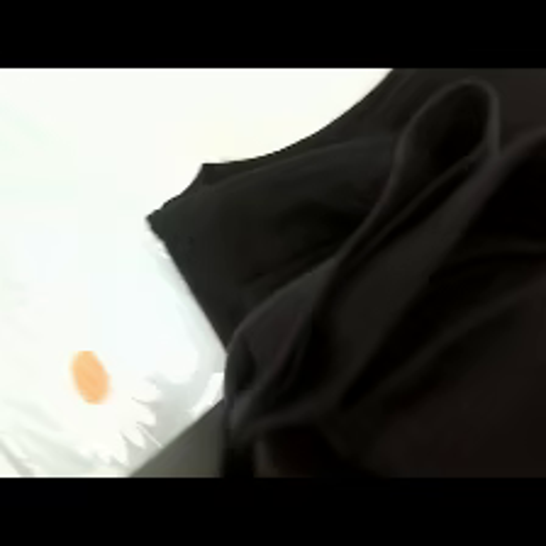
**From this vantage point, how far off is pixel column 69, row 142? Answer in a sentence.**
The camera is separated from pixel column 69, row 142 by 0.370 meters.

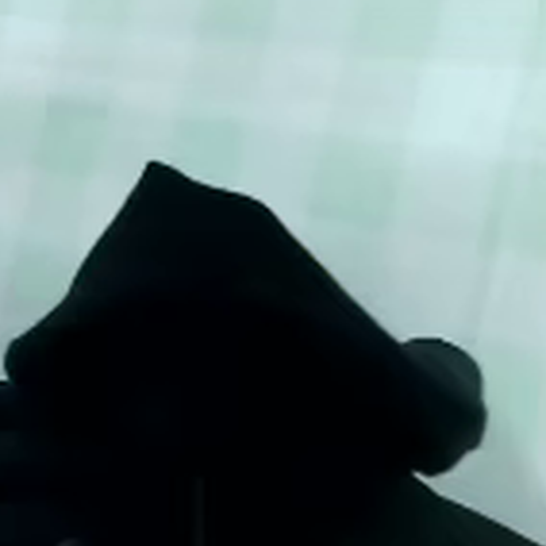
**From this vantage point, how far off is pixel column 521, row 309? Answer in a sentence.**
The camera is separated from pixel column 521, row 309 by 0.386 meters.

